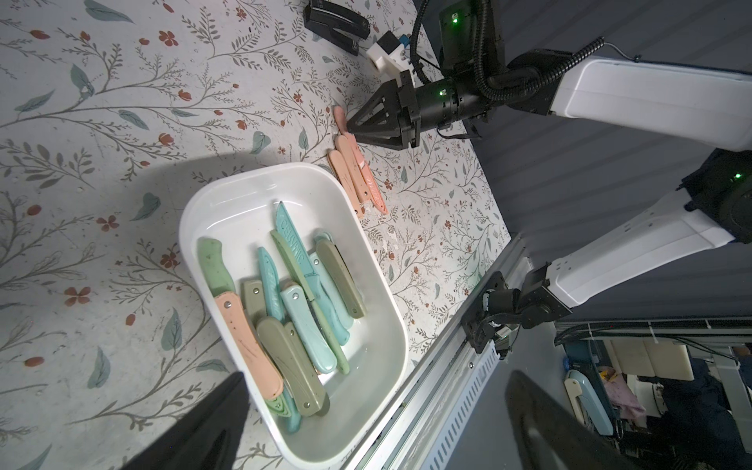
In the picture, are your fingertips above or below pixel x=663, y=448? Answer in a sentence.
In the picture, the fingertips are above pixel x=663, y=448.
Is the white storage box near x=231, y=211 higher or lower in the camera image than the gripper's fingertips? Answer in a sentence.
In the camera image, the white storage box near x=231, y=211 appears higher than the gripper's fingertips.
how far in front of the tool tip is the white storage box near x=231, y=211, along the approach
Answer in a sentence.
The fingertips would come level with the white storage box after a forward move of 0.187 m.
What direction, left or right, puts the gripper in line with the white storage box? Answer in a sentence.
Measured against the claw, the white storage box lies left.
